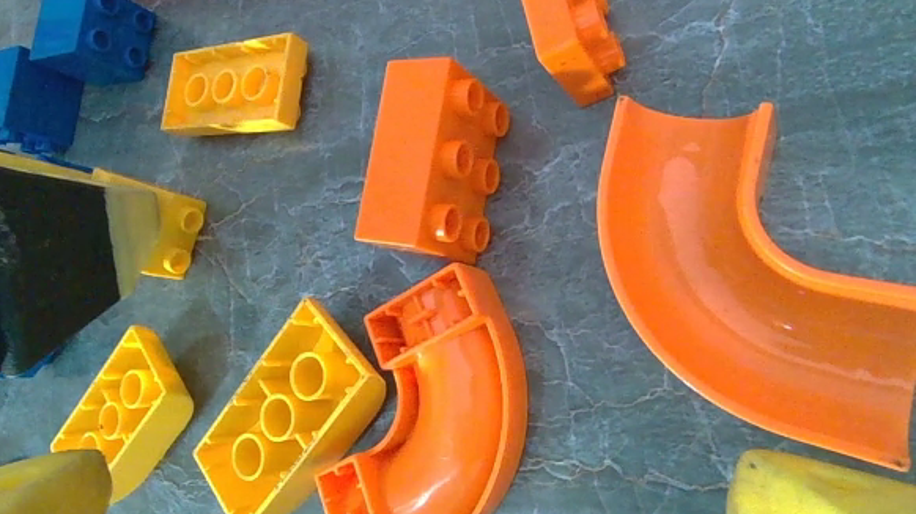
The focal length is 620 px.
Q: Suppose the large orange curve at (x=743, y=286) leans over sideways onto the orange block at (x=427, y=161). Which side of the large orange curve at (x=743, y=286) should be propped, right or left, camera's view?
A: Left
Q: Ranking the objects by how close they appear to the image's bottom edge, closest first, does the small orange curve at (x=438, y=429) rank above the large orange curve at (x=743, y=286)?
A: Yes
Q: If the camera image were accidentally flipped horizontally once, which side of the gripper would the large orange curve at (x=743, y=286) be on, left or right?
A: Left
